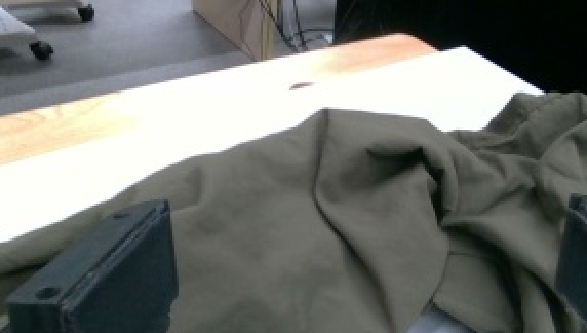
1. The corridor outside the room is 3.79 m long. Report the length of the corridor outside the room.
The corridor outside the room is 3.79 m long.
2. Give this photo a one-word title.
Fabric
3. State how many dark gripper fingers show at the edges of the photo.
Two gripper fingers are visible.
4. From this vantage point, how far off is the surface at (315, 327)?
0.199 m
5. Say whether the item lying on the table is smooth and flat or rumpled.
It is rumpled, with several folds and creases.
